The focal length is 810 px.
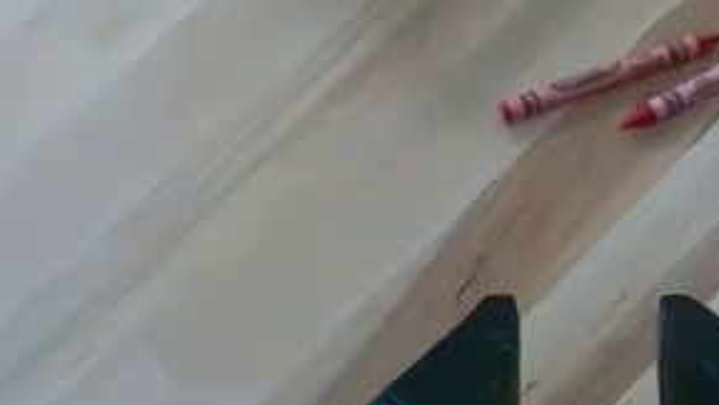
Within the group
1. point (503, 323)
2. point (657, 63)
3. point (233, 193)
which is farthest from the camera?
point (233, 193)

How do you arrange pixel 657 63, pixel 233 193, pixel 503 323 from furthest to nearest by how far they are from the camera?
pixel 233 193, pixel 657 63, pixel 503 323

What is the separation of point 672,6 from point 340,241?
15.9 cm

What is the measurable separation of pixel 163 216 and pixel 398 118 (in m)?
0.094

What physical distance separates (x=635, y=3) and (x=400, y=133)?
107mm

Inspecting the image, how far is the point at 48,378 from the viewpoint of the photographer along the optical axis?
1.031 feet

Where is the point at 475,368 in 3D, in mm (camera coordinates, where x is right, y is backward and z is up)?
(12, -80, -17)

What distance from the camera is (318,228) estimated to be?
1.015 feet

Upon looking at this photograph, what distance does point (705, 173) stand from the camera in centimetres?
28.6

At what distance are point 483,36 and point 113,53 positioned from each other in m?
0.145

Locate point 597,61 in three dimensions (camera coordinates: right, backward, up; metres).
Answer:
(0.093, -0.305, 0.055)

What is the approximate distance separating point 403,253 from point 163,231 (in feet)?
0.295

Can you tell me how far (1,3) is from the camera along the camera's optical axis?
356 millimetres

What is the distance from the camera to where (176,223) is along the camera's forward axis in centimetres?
32.0

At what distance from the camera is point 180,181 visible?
12.74 inches

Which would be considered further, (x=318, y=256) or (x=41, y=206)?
(x=41, y=206)

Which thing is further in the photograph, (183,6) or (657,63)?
(183,6)

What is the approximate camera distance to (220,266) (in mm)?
313

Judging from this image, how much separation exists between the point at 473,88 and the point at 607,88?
0.052 meters

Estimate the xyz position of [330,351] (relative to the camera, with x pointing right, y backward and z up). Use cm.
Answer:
(-0.9, -29.7, -5.3)

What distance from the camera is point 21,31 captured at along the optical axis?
35.2cm

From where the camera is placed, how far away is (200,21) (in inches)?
13.34

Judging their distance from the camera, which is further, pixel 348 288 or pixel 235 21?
pixel 235 21
